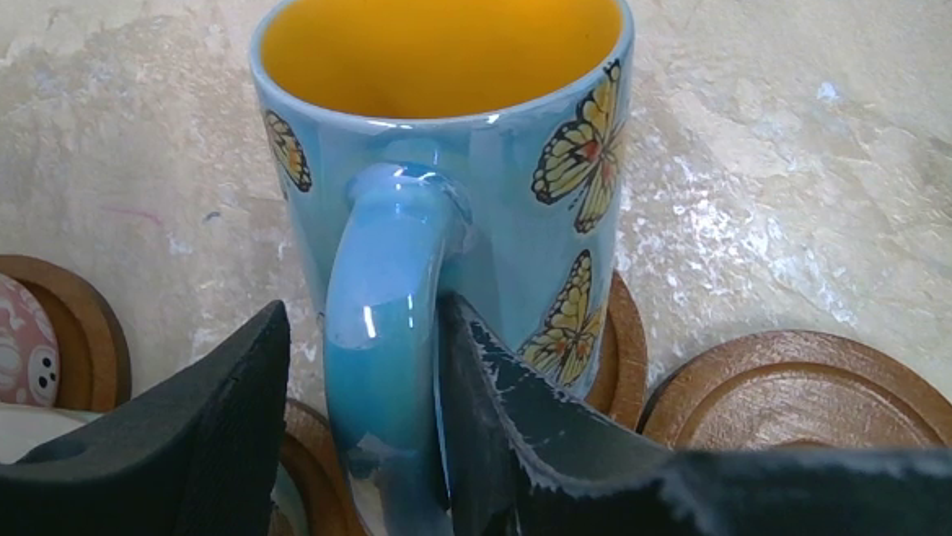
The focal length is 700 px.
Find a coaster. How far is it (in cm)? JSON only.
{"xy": [784, 390], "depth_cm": 22.8}
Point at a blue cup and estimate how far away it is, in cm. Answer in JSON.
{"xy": [439, 64], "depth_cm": 18.1}
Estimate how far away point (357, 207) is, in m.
0.126
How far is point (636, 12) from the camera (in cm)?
28.8
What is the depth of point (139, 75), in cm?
30.7
